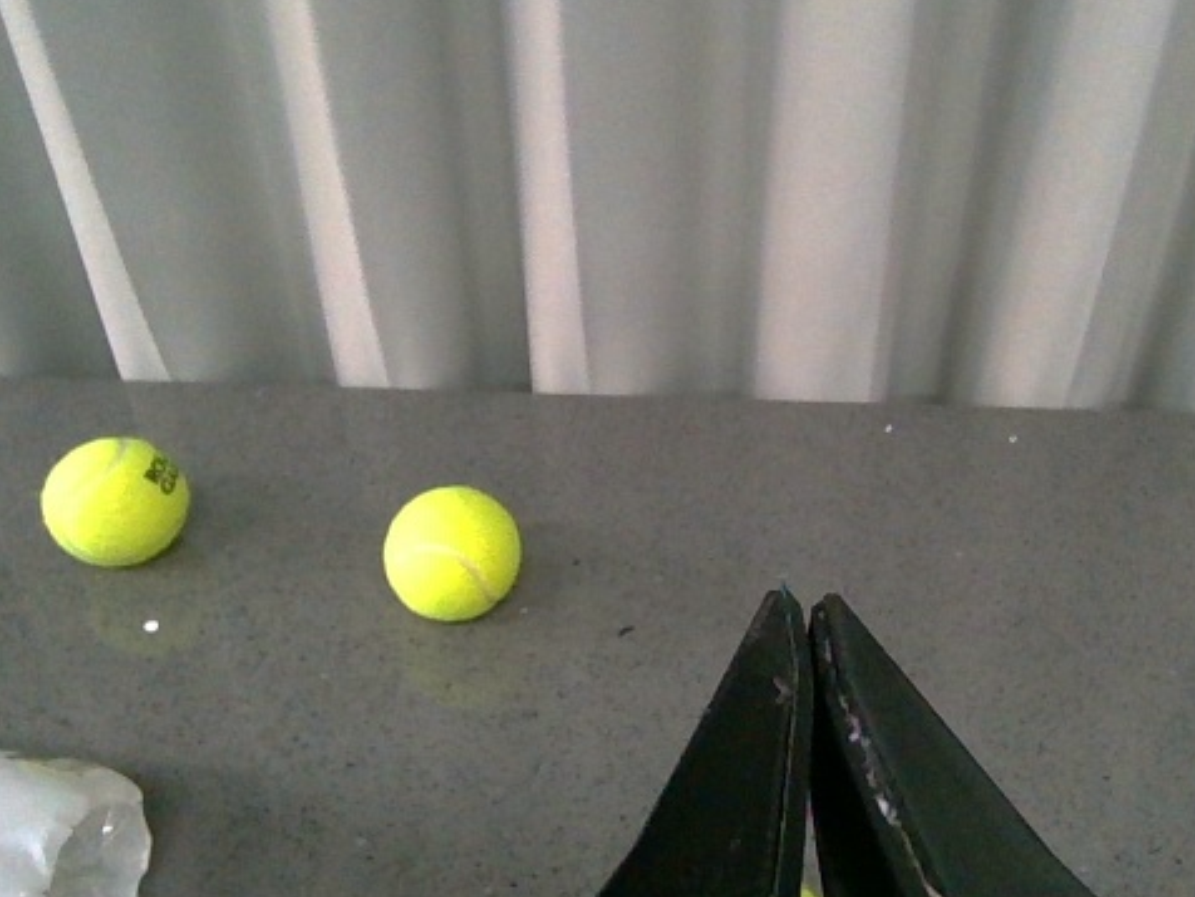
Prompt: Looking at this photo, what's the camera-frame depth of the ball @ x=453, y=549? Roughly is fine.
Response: 486 millimeters

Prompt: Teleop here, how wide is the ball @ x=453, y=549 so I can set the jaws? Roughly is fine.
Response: 66 millimeters

